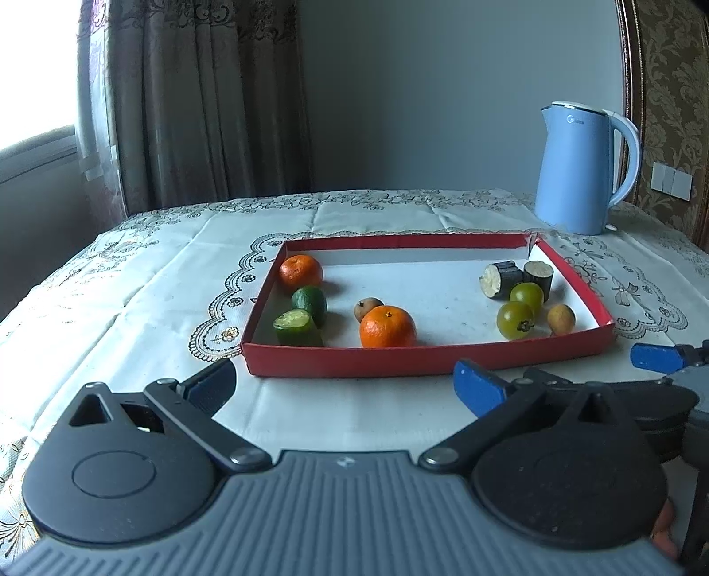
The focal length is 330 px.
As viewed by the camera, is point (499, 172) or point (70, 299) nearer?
point (70, 299)

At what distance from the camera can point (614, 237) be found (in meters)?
0.464

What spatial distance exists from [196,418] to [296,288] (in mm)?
253

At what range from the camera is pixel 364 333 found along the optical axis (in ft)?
0.801

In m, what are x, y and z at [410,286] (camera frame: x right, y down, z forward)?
(0.067, 0.005, 0.344)

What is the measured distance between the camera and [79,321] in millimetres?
306

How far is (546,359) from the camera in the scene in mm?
226

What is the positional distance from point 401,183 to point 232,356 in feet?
3.730

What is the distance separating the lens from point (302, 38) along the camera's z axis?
3.591ft

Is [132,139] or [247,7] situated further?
[247,7]

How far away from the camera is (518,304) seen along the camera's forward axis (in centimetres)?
25.5

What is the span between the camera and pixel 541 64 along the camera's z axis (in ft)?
2.715

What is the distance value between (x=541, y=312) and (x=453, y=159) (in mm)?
1004

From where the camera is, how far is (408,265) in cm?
38.3

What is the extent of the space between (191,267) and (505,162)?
111.7 centimetres

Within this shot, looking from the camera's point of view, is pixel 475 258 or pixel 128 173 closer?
pixel 475 258

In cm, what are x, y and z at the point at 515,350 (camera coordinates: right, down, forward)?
(12.4, 5.0, 21.8)

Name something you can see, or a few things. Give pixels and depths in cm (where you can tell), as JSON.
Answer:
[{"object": "tan round fruit", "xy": [561, 319], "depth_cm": 24.8}, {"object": "shallow red tray", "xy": [337, 361], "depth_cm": 22.7}, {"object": "light blue electric kettle", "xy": [581, 171], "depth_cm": 43.7}, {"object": "small brown fruit", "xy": [367, 307]}]
